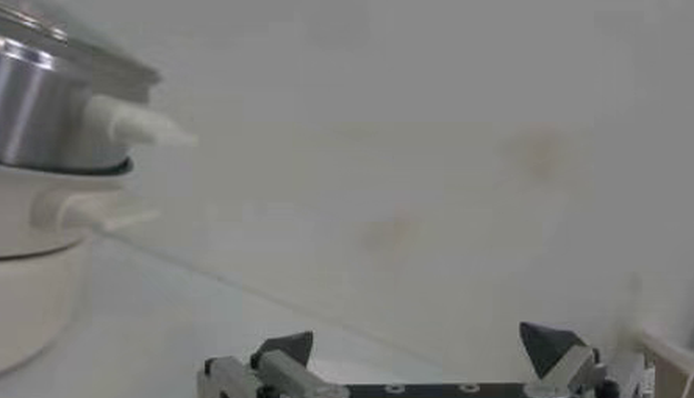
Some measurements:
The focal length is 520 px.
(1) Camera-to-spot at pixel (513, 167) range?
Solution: 68.2 cm.
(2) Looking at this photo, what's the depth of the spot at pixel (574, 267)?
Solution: 70.0 cm.
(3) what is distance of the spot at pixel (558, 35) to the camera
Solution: 66.7 cm.
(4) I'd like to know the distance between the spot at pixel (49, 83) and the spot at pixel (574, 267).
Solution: 65.0 cm.
